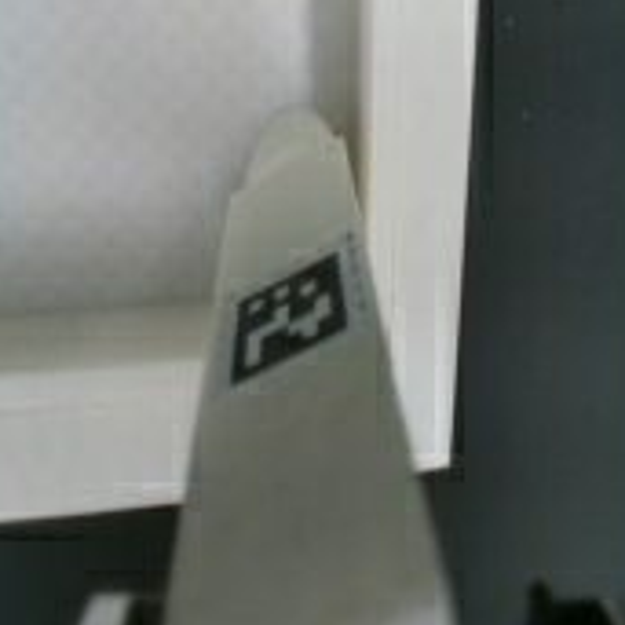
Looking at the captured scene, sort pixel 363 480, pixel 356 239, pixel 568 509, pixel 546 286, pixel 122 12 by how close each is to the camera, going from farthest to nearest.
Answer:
1. pixel 568 509
2. pixel 546 286
3. pixel 122 12
4. pixel 356 239
5. pixel 363 480

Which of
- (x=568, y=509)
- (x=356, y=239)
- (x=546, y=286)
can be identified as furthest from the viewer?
(x=568, y=509)

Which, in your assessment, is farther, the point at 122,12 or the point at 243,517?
the point at 122,12

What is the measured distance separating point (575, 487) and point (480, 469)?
3.9 centimetres

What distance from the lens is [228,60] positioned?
0.571ft

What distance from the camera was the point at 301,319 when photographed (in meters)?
0.098

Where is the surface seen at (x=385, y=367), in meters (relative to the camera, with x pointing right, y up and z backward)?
(0.010, -0.004, -0.082)

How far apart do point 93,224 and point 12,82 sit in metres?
0.031

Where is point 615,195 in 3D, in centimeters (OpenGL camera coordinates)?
(10.4, 2.3, -19.7)

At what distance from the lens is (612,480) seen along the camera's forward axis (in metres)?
0.224

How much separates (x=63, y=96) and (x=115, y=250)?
29 mm

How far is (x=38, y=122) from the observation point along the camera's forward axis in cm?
17.4

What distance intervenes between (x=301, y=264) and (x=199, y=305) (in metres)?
0.086

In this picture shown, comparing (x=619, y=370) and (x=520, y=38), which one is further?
(x=619, y=370)

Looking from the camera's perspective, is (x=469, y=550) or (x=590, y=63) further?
(x=469, y=550)

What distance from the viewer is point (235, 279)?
4.59 inches

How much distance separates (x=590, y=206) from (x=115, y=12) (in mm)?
157

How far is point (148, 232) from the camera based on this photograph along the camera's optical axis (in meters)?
0.183

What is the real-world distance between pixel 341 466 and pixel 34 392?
4.97 inches

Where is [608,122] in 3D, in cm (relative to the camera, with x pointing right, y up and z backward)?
(9.8, 3.5, -19.1)

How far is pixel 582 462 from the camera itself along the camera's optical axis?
8.68 inches

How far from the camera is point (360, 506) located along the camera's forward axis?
0.221ft

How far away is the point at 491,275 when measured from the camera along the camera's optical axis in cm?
20.0
